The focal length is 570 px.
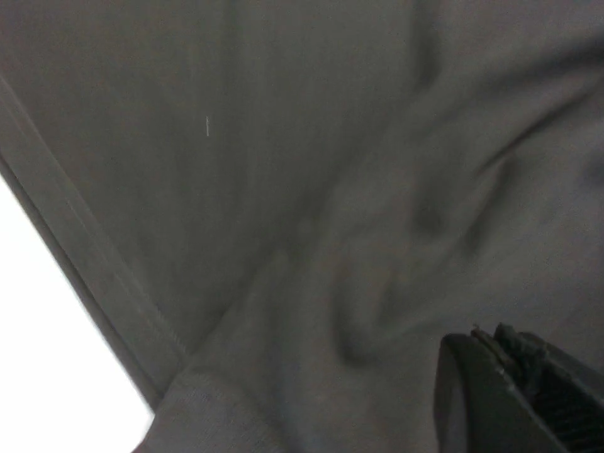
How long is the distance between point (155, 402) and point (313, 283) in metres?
0.102

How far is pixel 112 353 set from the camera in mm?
295

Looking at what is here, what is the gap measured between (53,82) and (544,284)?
0.285 meters

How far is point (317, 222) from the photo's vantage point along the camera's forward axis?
30.3cm

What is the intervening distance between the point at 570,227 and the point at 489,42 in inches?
4.25

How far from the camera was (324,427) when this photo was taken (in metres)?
0.284

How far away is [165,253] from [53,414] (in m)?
0.102

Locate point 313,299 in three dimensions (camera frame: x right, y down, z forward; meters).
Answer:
(0.006, 0.038, 0.297)

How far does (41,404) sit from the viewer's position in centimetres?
29.2

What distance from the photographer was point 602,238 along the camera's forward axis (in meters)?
0.300

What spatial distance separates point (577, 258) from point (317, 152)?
0.473ft

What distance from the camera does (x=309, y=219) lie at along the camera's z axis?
0.303 metres

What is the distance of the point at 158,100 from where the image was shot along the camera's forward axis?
1.029ft

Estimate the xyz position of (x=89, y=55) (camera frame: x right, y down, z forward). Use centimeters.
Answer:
(-11.9, -9.6, 31.6)

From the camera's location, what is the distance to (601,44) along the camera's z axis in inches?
12.38

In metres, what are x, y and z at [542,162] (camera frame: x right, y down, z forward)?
(0.126, -0.034, 0.307)

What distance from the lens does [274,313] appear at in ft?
0.971

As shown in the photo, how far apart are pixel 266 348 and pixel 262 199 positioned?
7.9cm
